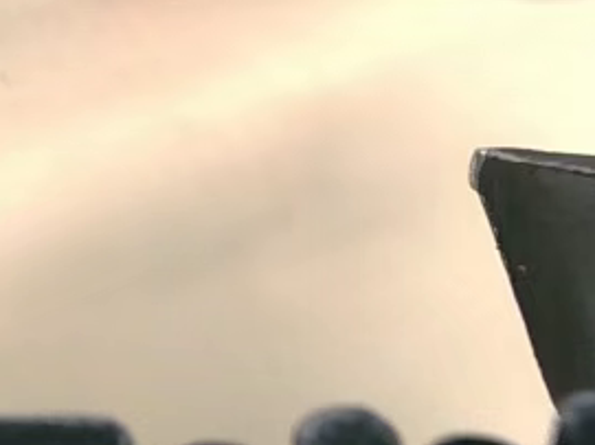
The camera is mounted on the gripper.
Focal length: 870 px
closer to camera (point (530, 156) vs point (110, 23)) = point (530, 156)
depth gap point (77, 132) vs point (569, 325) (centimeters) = 12
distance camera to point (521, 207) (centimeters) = 10
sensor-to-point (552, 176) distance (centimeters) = 9
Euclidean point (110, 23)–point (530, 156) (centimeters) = 16
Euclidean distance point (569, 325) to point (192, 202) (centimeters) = 12
